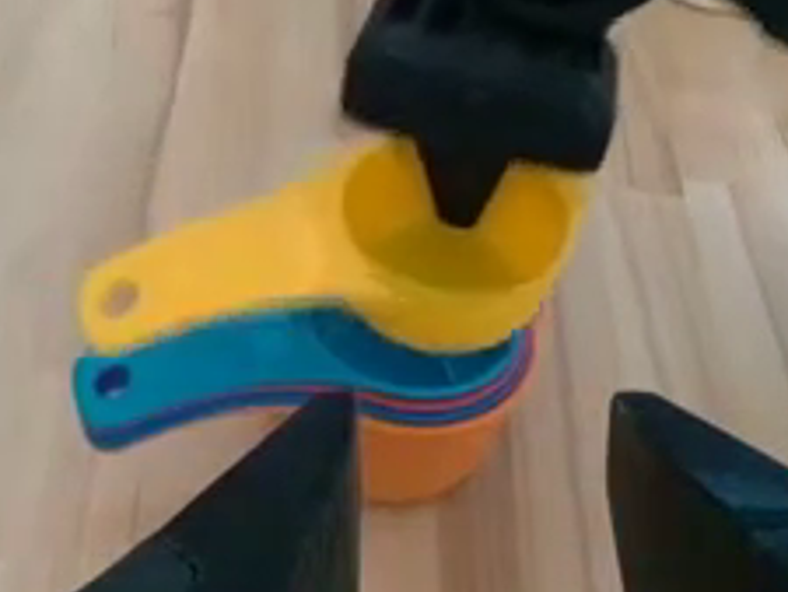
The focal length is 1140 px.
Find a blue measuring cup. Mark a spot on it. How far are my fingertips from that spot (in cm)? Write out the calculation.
Where the fingertips would meet: at (498, 431), depth ≈ 10.9 cm
Blue measuring cup: at (278, 355), depth ≈ 32.0 cm
Ahead = object depth - fingertip depth = 32.0 - 10.9 = 21.1 cm
Right of the fingertips ≈ -4.2 cm
Down from the fingertips ≈ 1.4 cm
Distance = √(ahead² + right² + down²) = √(21.1² + (-4.2)² + 1.4²) = 21.6 cm
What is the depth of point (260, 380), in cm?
31.9
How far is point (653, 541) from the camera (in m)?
0.09
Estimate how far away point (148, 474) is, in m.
0.37
